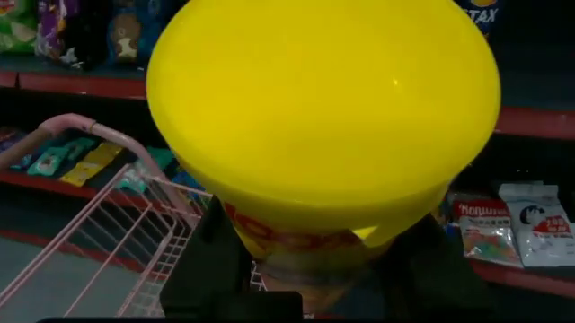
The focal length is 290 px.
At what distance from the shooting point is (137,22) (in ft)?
2.11

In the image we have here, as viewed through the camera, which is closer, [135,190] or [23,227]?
[135,190]

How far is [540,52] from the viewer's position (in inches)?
23.06

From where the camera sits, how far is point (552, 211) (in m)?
0.72

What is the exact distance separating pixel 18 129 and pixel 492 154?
177.0 centimetres

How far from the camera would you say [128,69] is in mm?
678

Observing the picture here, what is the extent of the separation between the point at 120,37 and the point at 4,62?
1.405ft

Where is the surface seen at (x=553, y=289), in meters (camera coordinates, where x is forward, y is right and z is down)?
(0.662, 0.606, 0.281)

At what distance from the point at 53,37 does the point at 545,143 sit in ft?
4.15

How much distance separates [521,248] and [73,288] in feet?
5.28

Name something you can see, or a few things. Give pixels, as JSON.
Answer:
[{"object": "yellow chip can", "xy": [296, 247]}]

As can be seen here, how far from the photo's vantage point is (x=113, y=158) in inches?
43.65

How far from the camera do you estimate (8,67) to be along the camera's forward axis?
77.1cm

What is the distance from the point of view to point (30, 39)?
2.617 feet

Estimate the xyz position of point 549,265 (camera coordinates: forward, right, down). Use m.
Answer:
(0.662, 0.597, 0.226)

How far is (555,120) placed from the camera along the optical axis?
415 millimetres

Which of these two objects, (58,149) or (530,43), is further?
(58,149)

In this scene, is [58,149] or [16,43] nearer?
[16,43]
